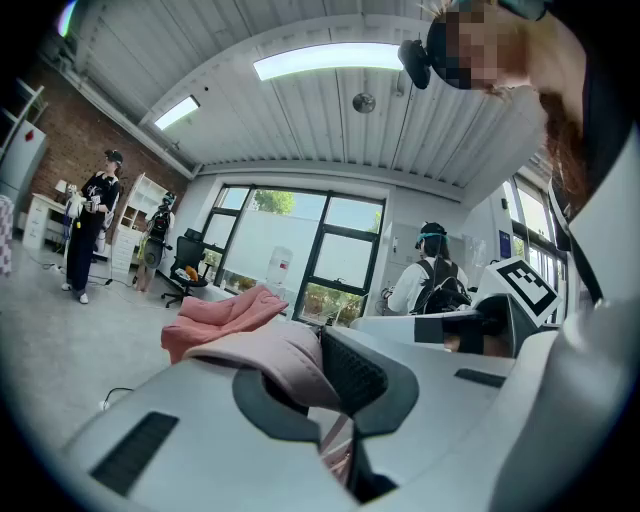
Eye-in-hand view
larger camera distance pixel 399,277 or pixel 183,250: Pixel 183,250.
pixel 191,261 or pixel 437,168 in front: Pixel 437,168.
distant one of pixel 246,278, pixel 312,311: Pixel 246,278.
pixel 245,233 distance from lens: 2.9m.
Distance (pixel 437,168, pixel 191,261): 4.3m.
